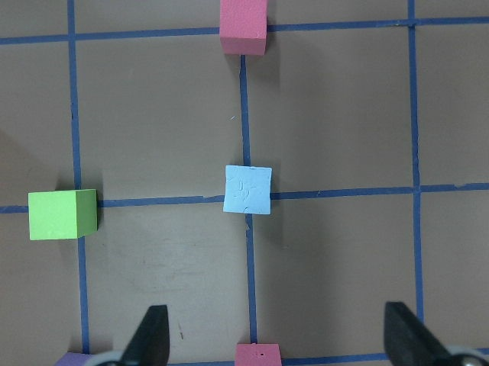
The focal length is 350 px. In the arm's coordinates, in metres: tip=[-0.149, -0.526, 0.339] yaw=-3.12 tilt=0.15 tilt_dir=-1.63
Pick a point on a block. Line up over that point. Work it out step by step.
Block: at (59, 213)
Where the gripper would land: (254, 233)
Error right in the image ≈ -0.242 m
Error up in the image ≈ 0.035 m
Image right, in the arm's axes = (cos(yaw), sin(yaw)) = (cos(-3.12), sin(-3.12)) = (-1.000, -0.022)
Image up, in the arm's axes = (-sin(yaw), cos(yaw)) = (0.022, -1.000)
Move = error right × image right + error up × image up = -0.242 × (-1.000, -0.022) + 0.035 × (0.022, -1.000) = (0.243, -0.030) m
Target = tip + move = (-0.149, -0.526) + (0.243, -0.030) = (0.094, -0.556) m
Length of the move = √(0.243² + (-0.030)²) = 0.245 m
Lined up to begin with (within 0.02 m)? 0.245 ≥ 0.02, so no
